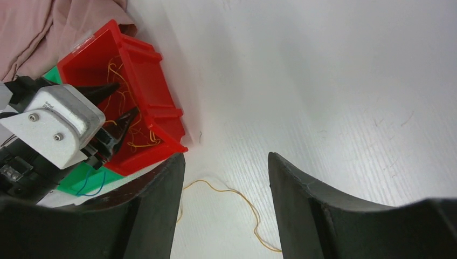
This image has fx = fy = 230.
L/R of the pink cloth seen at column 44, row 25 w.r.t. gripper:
Left.
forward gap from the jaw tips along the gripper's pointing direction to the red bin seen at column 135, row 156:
93mm.
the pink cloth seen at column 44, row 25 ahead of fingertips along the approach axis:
269mm.
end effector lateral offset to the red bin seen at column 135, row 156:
Left by 125mm.
